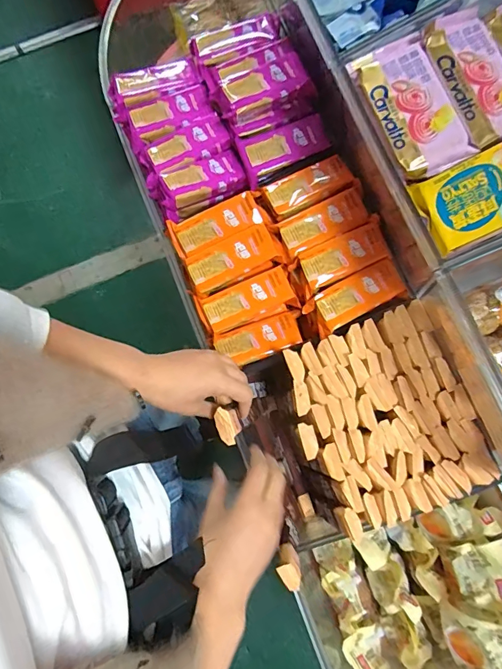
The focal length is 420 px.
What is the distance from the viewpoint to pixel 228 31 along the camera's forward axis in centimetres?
59.5

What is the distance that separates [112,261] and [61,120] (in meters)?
0.592

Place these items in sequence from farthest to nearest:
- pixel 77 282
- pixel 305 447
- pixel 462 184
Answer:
pixel 77 282 → pixel 305 447 → pixel 462 184

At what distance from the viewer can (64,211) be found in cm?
141.0

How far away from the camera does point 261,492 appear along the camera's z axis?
422mm

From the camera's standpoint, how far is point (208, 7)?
0.782 metres

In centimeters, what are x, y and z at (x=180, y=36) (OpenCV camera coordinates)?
(-13.5, -57.3, 80.5)

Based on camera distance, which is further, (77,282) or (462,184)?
(77,282)

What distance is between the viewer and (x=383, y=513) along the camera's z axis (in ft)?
1.628

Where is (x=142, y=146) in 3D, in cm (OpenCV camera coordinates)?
(-15.5, -26.7, 59.5)

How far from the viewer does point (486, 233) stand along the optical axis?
38.5 cm

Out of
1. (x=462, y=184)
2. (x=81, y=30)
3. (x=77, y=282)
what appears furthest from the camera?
(x=81, y=30)

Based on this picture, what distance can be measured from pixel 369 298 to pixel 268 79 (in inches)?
12.37

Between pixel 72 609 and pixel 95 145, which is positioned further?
pixel 95 145

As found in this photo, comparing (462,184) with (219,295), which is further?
(219,295)

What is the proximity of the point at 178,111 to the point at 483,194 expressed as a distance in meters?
0.424

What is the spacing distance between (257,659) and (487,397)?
1060mm

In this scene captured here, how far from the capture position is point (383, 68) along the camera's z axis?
0.413 m

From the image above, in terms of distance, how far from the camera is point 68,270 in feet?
4.510

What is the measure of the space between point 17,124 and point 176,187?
1.282 m

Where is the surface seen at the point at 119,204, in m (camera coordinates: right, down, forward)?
(-0.435, -0.431, 1.386)

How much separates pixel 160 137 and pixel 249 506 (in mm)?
495

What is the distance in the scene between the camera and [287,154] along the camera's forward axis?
0.565 metres
